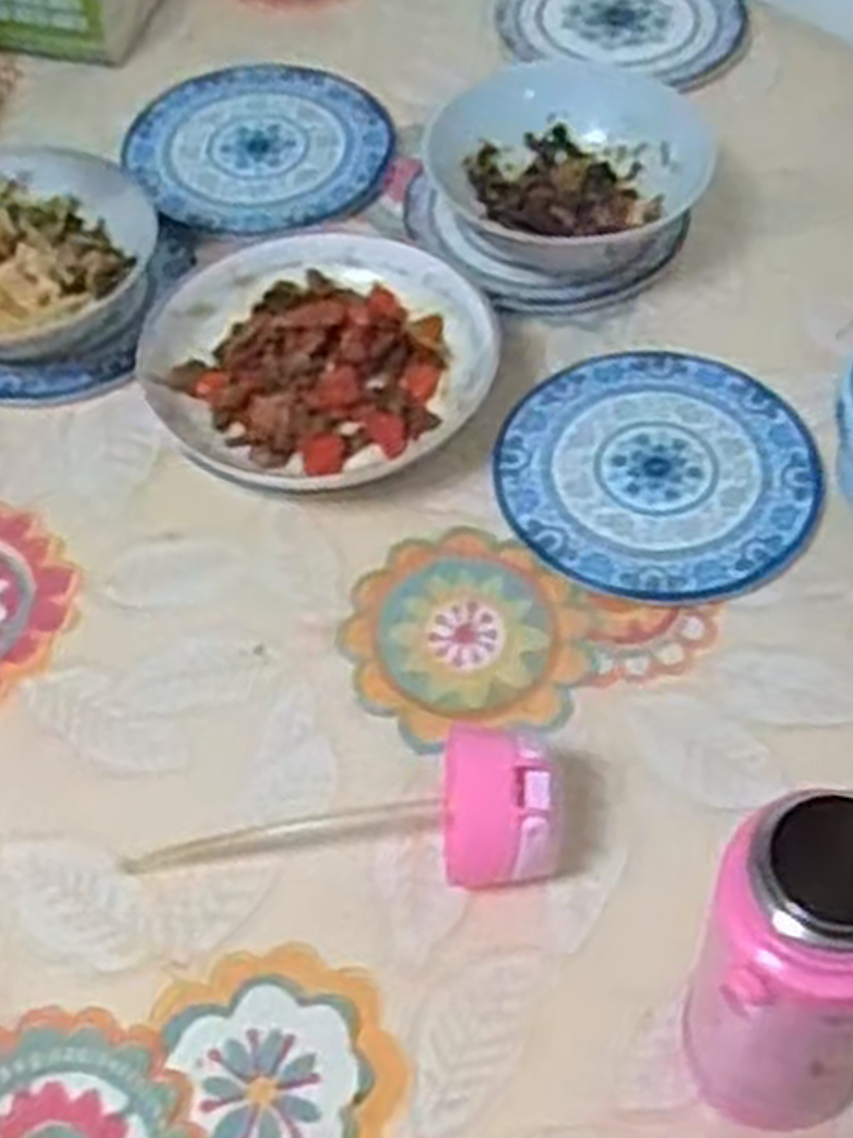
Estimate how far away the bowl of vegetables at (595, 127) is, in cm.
81.9
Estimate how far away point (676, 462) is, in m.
0.729
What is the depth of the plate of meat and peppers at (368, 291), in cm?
76.1
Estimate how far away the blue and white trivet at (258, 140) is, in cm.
89.2
